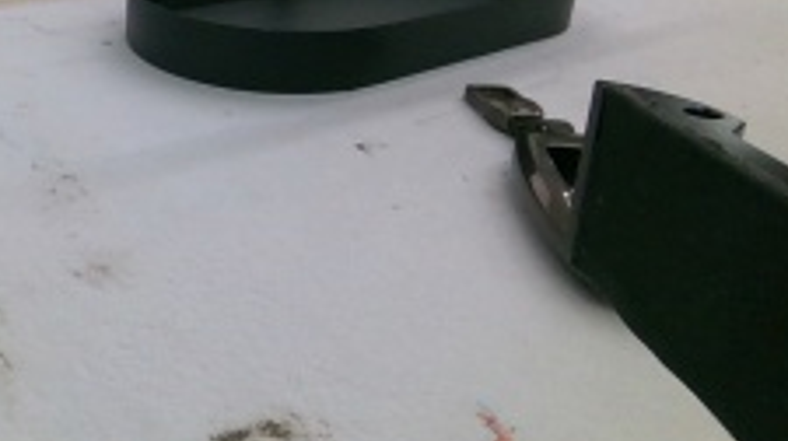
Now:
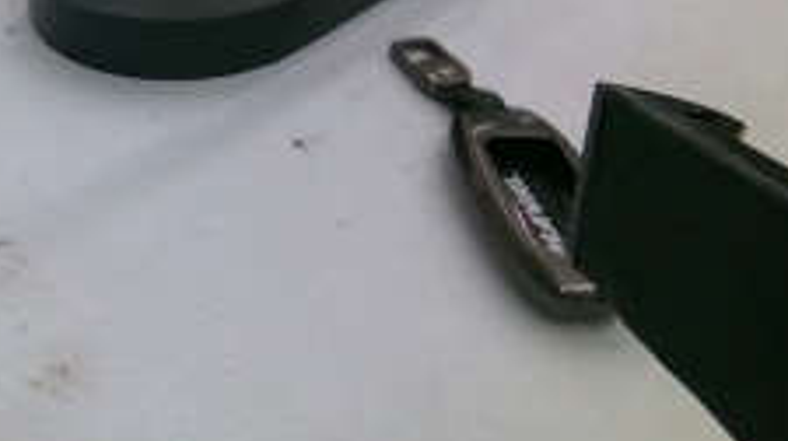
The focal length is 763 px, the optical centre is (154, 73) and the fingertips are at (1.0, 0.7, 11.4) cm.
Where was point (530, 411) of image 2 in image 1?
[564, 366]
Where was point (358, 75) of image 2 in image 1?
[432, 107]
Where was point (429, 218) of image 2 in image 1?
[484, 214]
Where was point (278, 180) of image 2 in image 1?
[337, 169]
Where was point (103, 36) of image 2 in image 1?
[189, 43]
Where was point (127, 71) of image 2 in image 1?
[207, 79]
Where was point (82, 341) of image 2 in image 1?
[125, 251]
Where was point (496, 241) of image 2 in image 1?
[553, 238]
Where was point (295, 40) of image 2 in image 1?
[374, 74]
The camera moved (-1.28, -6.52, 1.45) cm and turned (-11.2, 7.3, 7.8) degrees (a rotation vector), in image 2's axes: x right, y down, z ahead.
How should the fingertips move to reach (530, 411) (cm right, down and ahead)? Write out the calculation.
Same point in image 1: (564, 366)
Lens distortion: small
Corrected for the turn = (564, 366) rotated by (11.2, -7.3, -7.8) degrees = (453, 148)
Parallax in y = 148 - 411 = -263 px
Pixels from centre = 148 - 73 = 75 px
Depth = (focal length · move down - pixels from centre · move ahead) / parallax = (763 · (-6.52) - 75 · 1.45) / (-263) = (-4974.76 - 108.75) / (-263) = -5083.51 / (-263) = 19.3 cm
Right of the camera = (x - centre x) · depth / focal length = (530 - 154) · 19.3 / 763 = 9.5 cm
Down from the camera = (y - centre y) · depth / focal length = (411 - 73) · 19.3 / 763 = 8.5 cm
From the fingertips = (right, down, depth) - fingertips = (9.5, 8.5, 19.3) - (1.0, 0.7, 11.4) = (8.5, 7.8, 7.9) cm
Would the fingertips close on that exact spot? no
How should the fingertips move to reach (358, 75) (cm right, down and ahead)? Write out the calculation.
Same point in image 1: (432, 107)
Lens distortion: small
Corrected for the turn = (432, 107) rotated by (11.2, -7.3, -7.8) degrees = (321, -72)
Parallax in y = -72 - 75 = -147 px
Pixels from centre = -72 - 73 = -145 px
Depth = (focal length · move down - pixels from centre · move ahead) / parallax = (763 · (-6.52) - (-145) · 1.45) / (-147) = (-4974.76 - (-210.25)) / (-147) = -4764.51 / (-147) = 32.4 cm
Right of the camera = (x - centre x) · depth / focal length = (358 - 154) · 32.4 / 763 = 8.7 cm
Down from the camera = (y - centre y) · depth / focal length = (75 - 73) · 32.4 / 763 = 0.1 cm
From the fingertips = (right, down, depth) - fingertips = (8.7, 0.1, 32.4) - (1.0, 0.7, 11.4) = (7.7, -0.6, 21.0) cm
Would the fingertips close on that exact spot? no
